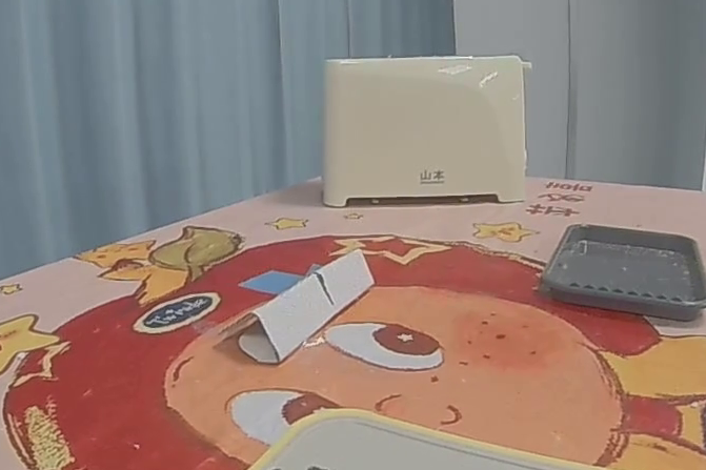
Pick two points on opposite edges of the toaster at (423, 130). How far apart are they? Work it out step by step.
Physical span ≈ 22.0 cm
Opposite edges: (324, 132), (525, 129)
Span in pixels = √((525 - 324)² + (132 - 129)²) = 201 px
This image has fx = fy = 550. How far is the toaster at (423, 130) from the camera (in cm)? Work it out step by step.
Distance = focal length · physical span / span in pixels = 550 · 22.0 / 201 = 60.2 cm
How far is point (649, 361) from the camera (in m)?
0.239
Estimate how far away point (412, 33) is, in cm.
224.8
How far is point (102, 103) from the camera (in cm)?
105.5
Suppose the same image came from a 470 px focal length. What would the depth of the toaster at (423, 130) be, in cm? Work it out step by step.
Distance = focal length · physical span / span in pixels = 470 · 22.0 / 201 = 51.4 cm
